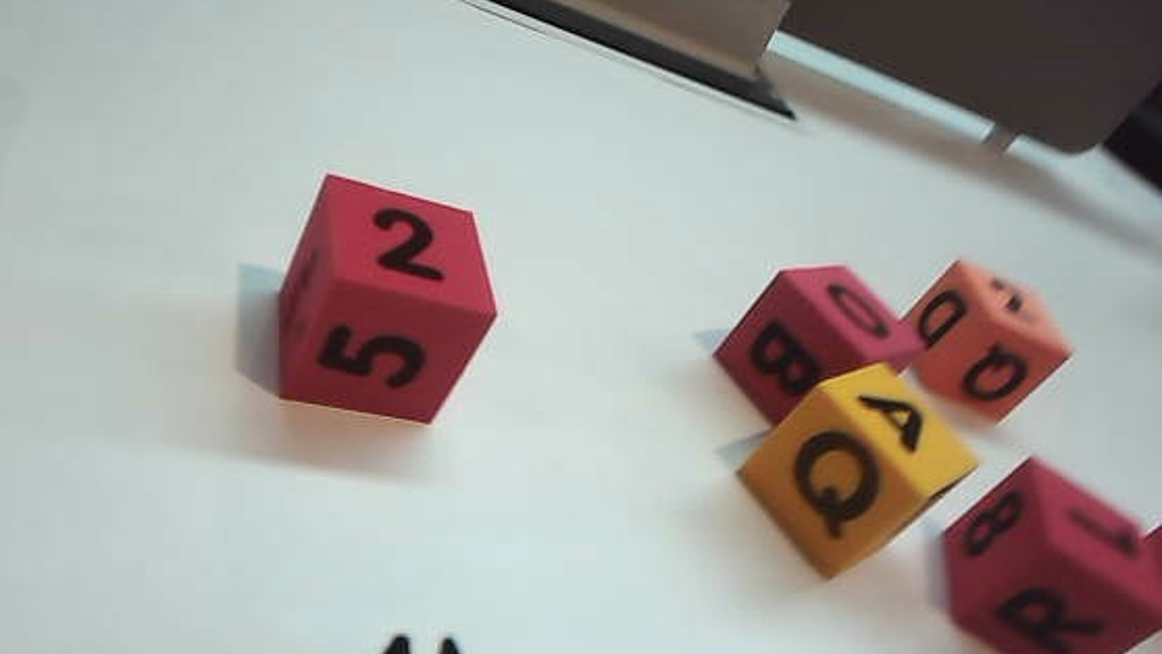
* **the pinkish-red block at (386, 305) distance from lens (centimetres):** 27
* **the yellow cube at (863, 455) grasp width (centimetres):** 7
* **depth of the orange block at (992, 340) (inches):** 18
